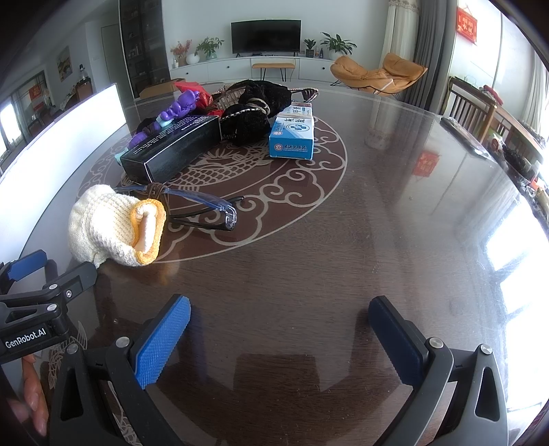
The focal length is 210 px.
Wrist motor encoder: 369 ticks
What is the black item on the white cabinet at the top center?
A television
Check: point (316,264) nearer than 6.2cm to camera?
nope
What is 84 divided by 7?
84 divided by 7 is 12.
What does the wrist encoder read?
369 ticks
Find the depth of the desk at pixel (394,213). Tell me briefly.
Roughly 15.4cm from the viewpoint.
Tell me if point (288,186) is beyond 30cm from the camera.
nope
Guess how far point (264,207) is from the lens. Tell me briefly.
It's roughly 15.5cm from the lens.
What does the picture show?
A robot gripper reaches over a shiny brown table with a knitted item, glasses, small boxes and other clutter, in a room with a TV and a tan chair in the background.
